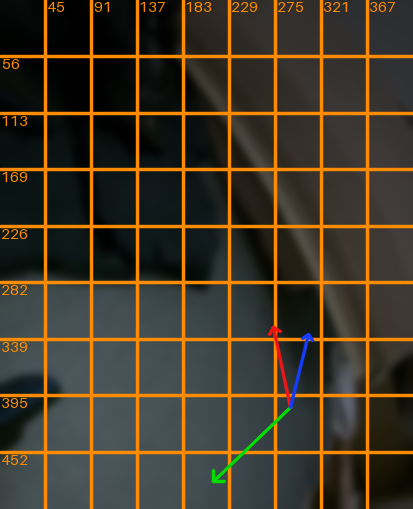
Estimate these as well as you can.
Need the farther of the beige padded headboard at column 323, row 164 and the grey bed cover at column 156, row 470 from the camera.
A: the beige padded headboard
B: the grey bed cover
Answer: A
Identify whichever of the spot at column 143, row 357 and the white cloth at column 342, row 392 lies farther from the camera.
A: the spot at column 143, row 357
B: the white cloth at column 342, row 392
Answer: B
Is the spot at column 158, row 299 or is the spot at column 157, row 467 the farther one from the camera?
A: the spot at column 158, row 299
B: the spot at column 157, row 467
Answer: A
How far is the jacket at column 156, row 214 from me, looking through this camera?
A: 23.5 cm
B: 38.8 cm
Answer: B
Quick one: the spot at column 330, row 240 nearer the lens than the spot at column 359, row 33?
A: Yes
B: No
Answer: A
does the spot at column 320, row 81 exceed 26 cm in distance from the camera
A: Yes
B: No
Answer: A
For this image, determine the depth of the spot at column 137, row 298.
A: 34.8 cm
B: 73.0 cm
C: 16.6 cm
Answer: A
